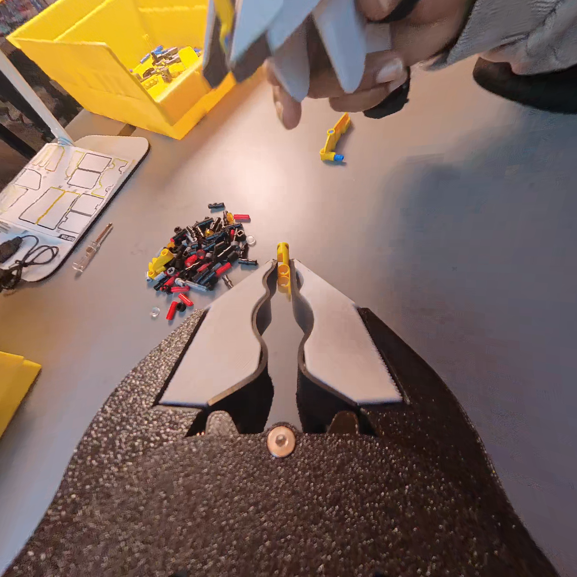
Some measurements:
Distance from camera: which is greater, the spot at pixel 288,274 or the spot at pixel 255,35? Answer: spot at pixel 288,274
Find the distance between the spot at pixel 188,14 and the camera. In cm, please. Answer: 37
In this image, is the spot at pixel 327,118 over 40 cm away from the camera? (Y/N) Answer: N
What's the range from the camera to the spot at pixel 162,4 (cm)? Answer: 38
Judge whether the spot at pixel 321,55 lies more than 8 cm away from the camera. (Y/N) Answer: Y
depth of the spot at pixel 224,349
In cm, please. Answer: 8
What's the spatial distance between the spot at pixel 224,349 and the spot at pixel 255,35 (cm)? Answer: 10
